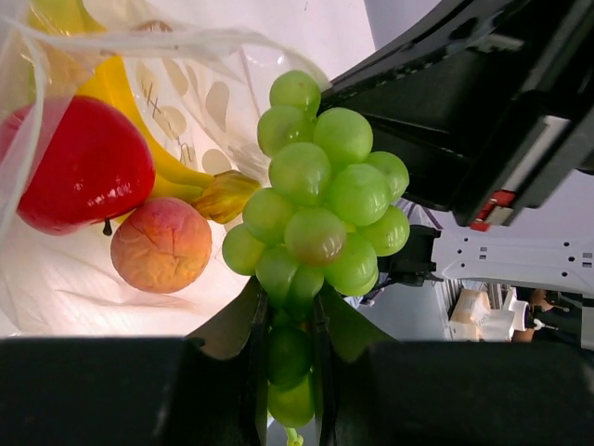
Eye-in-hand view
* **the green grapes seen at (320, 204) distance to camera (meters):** 0.116
